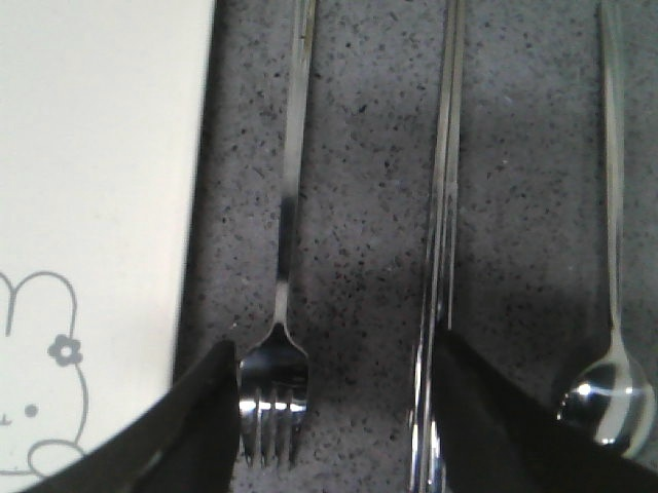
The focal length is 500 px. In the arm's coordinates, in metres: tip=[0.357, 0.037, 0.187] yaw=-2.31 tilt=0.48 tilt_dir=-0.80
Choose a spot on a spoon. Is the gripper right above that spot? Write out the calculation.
Spoon: at (609, 403)
Where the gripper would land: (330, 343)
Gap right in the image ≈ 0.101 m
Gap up in the image ≈ -0.023 m
Image right, in the arm's axes = (cos(yaw), sin(yaw)) = (cos(-2.31), sin(-2.31)) = (-0.674, -0.739)
Image up, in the arm's axes = (-sin(yaw), cos(yaw)) = (0.739, -0.674)
Move = gap right × image right + gap up × image up = 0.101 × (-0.674, -0.739) + (-0.023) × (0.739, -0.674) = (-0.085, -0.059) m
Goal = tip + move = (0.357, 0.037) + (-0.085, -0.059) = (0.272, -0.022) m
Distance to move = √((-0.085)² + (-0.059)²) = 0.103 m
Lined up (within 0.02 m)? 0.103 ≥ 0.02, so no
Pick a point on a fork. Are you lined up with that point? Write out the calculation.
Fork: at (275, 365)
Where the gripper would land: (330, 343)
Gap right in the image ≈ -0.020 m
Gap up in the image ≈ -0.006 m
Image right, in the arm's axes = (cos(yaw), sin(yaw)) = (cos(-2.31), sin(-2.31)) = (-0.674, -0.739)
Image up, in the arm's axes = (-sin(yaw), cos(yaw)) = (0.739, -0.674)
Move = gap right × image right + gap up × image up = -0.020 × (-0.674, -0.739) + (-0.006) × (0.739, -0.674) = (0.009, 0.019) m
Goal = tip + move = (0.357, 0.037) + (0.009, 0.019) = (0.366, 0.056) m
Distance to move = √(0.009² + 0.019²) = 0.021 m
Lined up (within 0.02 m)? 0.021 ≥ 0.02, so no
